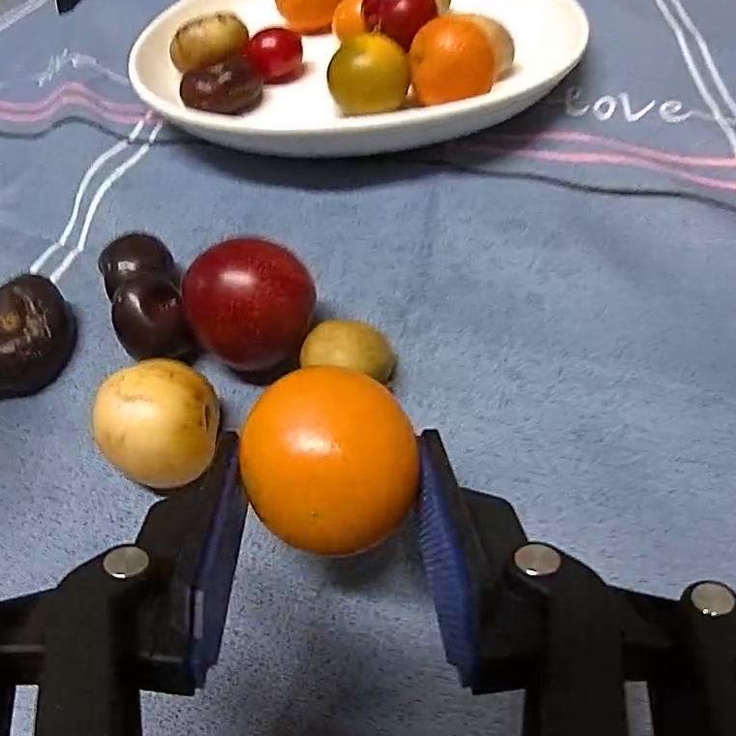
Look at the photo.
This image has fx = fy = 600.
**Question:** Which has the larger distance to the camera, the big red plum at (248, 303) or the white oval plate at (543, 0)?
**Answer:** the white oval plate

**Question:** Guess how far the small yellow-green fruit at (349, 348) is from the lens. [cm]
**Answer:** 16.9 cm

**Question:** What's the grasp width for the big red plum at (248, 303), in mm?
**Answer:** 43 mm

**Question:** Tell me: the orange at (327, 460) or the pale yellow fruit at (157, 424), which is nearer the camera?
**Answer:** the orange

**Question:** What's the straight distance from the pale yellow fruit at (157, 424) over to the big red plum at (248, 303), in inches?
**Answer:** 1.7 in

